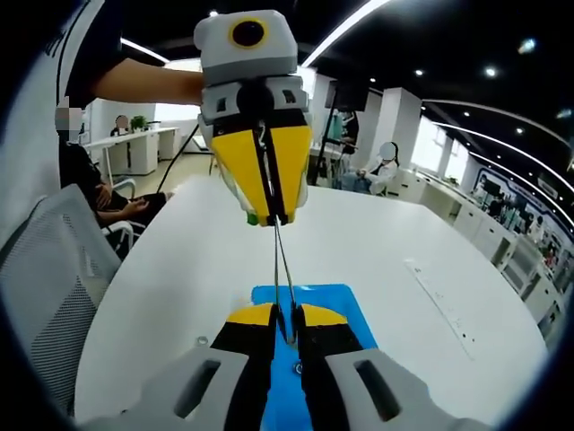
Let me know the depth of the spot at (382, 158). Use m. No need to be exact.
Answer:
2.10 m
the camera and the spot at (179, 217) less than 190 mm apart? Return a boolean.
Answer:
false
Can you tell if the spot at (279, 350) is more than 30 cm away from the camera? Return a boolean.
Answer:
false
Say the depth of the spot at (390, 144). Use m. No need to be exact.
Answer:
1.97 m
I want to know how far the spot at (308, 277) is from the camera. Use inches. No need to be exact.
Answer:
12 in
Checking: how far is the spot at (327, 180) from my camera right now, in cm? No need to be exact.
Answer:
230 cm
